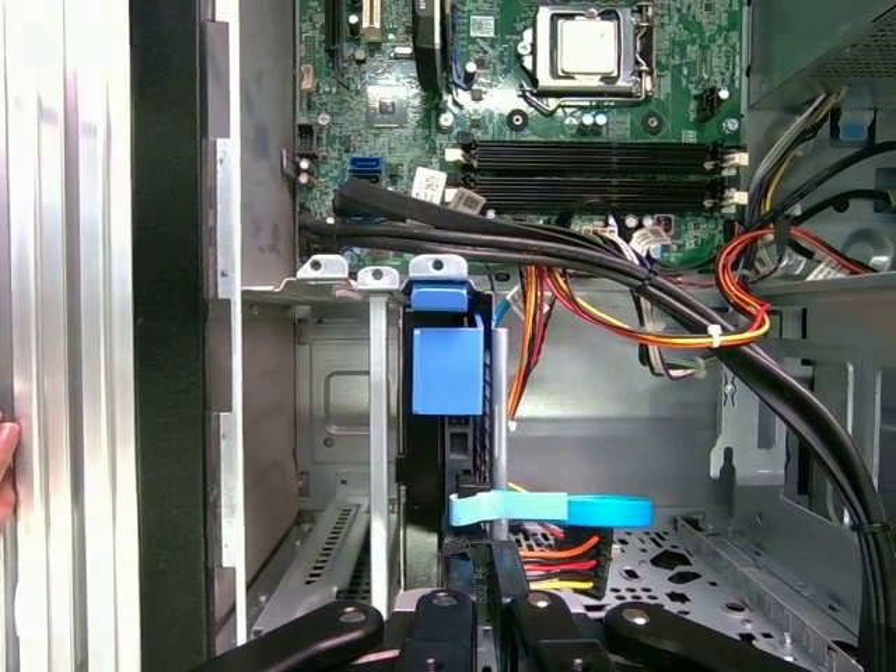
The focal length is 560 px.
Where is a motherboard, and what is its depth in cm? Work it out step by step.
Pixel: (590, 111)
Endpoints: (297, 133), (739, 133)
Apparent span = 739 - 297 = 442 px
True span ~ 24.2 cm
Distance = focal length * true span / apparent span = 560 * 24.2 / 442 = 30.7 cm
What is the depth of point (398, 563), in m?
0.17
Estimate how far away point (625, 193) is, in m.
0.30
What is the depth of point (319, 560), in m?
0.23
